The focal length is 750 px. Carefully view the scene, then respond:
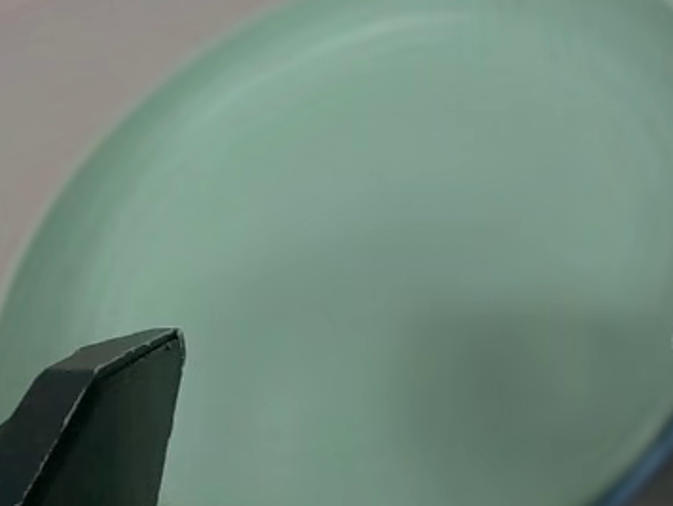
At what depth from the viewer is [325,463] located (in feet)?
0.522

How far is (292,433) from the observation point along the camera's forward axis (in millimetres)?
168

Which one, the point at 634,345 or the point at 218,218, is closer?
the point at 634,345

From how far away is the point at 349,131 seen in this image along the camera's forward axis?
22.1 cm

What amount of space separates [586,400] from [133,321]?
132mm

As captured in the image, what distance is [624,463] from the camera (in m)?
0.115

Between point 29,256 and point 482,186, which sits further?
point 29,256

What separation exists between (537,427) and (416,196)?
0.075 meters

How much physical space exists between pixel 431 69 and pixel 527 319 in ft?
0.303

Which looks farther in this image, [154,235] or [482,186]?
[154,235]

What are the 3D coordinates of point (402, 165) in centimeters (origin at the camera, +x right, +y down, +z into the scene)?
(1.8, -2.4, 20.4)

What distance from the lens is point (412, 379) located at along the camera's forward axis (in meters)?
0.162

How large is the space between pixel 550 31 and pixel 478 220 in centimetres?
6.1

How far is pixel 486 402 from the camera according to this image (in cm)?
15.0

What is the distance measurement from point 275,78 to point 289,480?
0.133 meters

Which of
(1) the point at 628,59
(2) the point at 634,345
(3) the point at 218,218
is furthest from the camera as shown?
(3) the point at 218,218

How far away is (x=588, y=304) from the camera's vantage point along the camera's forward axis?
0.497ft

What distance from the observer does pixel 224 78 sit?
0.245 m

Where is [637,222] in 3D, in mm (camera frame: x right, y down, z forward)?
(64, -6, 157)

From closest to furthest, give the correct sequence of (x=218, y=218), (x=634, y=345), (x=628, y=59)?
(x=634, y=345) → (x=628, y=59) → (x=218, y=218)

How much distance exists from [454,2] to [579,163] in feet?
0.251

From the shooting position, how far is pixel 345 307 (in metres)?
0.183

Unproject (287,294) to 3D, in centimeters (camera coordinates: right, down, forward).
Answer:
(-1.3, 1.1, 19.6)
